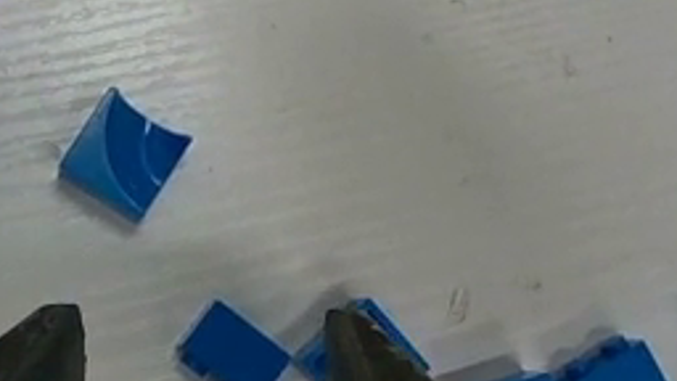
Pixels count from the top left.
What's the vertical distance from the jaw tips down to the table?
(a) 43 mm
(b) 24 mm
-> (b) 24 mm
